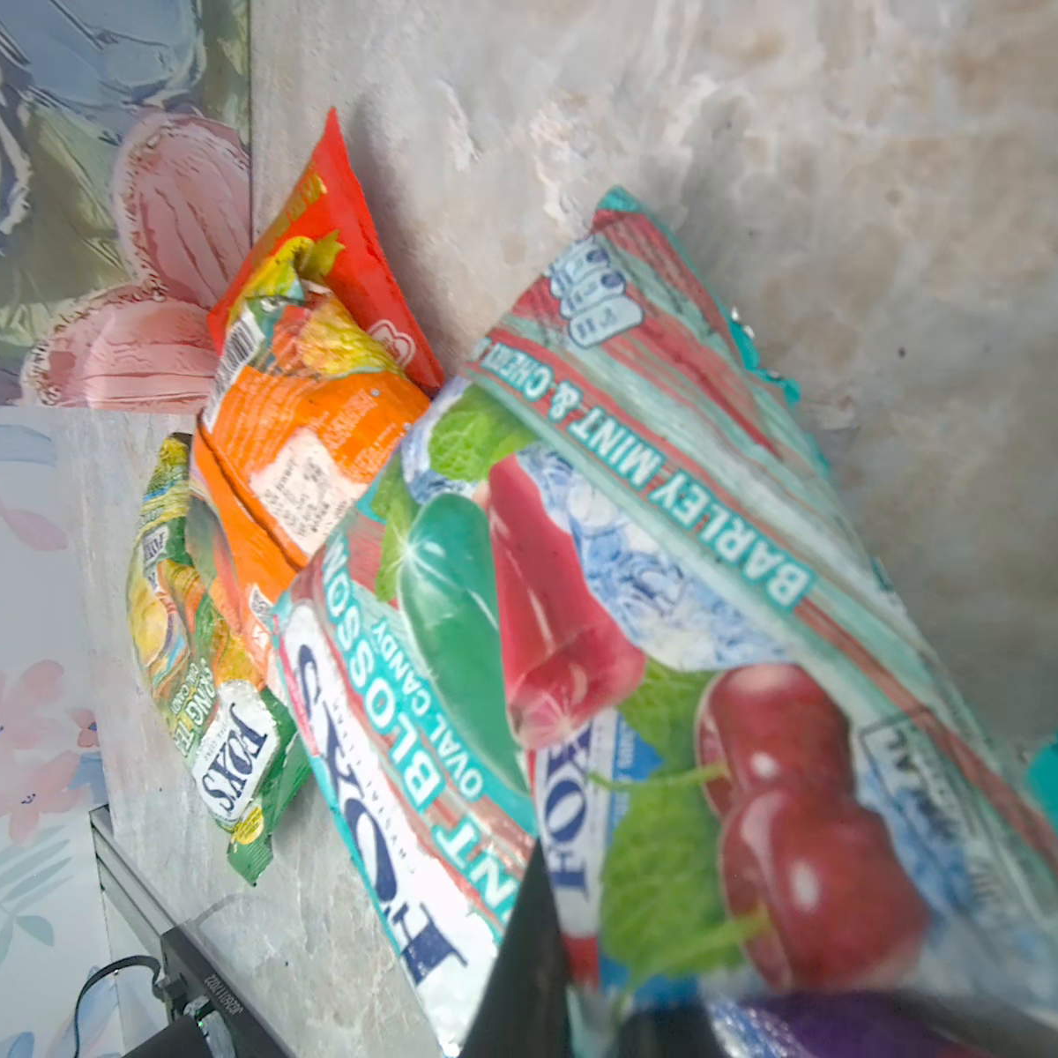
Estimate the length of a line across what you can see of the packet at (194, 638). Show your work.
Actual size ~ 15.7 cm
Edges: (143, 499), (271, 843)
Apparent size = sqrt((271 - 143)**2 + (843 - 499)**2) = 367 px
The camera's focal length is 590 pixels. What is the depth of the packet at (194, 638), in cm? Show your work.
Depth = focal length * actual size / apparent size = 590 * 15.7 / 367 = 25.2 cm
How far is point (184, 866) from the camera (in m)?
0.402
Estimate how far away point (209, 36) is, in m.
0.204
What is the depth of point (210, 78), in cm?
20.7
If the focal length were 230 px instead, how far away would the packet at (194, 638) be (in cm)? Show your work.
Depth = focal length * actual size / apparent size = 230 * 15.7 / 367 = 9.8 cm
